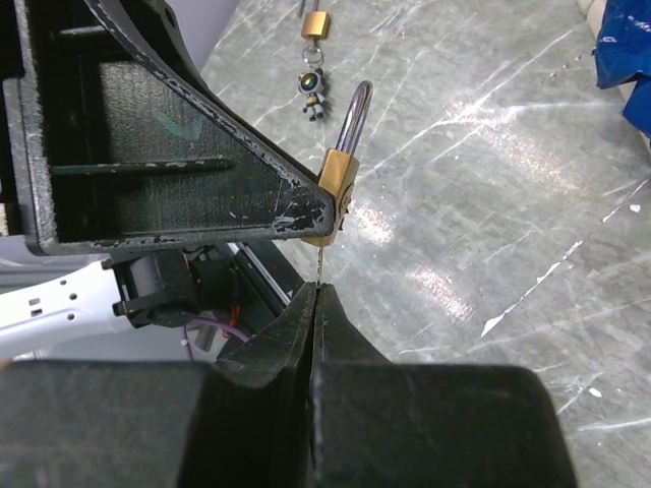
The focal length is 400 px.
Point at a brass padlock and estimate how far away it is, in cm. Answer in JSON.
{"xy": [317, 20], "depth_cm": 44.5}
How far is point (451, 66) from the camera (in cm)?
37.4
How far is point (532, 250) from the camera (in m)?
0.330
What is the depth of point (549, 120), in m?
0.327
